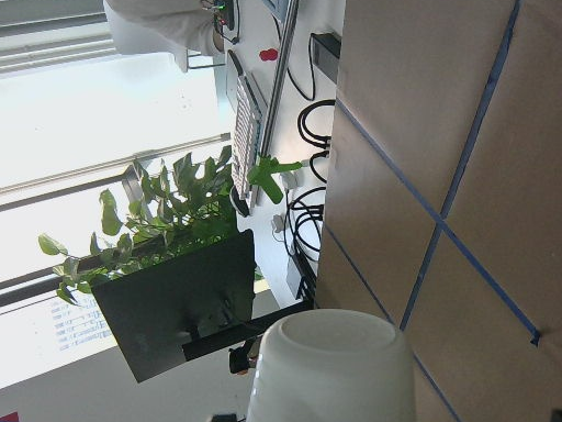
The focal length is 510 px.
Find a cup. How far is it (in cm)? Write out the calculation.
Pixel: (329, 404)
Edge pixels: (249, 405), (414, 405)
Span in pixels = 414 - 249 = 165 px
Physical span ≈ 5.9 cm
Distance from the camera = focal length · physical span / span in pixels = 510 · 5.9 / 165 = 18.2 cm
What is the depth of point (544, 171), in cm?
40.3
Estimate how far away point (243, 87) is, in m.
1.167
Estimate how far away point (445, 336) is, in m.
0.621
